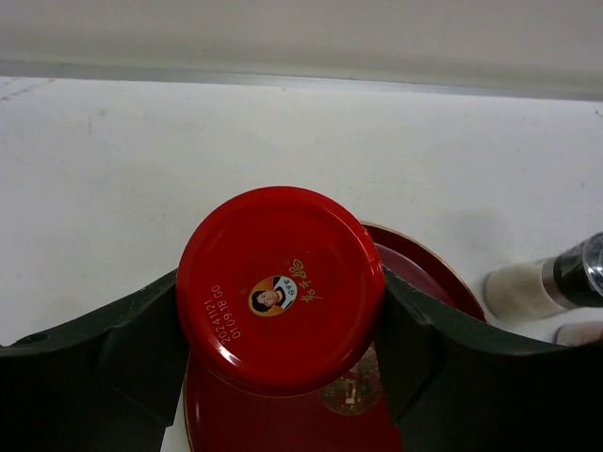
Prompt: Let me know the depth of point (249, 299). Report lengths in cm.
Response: 11.1 centimeters

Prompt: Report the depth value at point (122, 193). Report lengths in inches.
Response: 15.0 inches

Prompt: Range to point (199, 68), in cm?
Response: 45.9 centimeters

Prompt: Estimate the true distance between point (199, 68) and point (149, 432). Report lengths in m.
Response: 0.452 meters

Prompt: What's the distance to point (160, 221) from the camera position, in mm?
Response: 378 millimeters

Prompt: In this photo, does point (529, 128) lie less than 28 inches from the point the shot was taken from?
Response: Yes

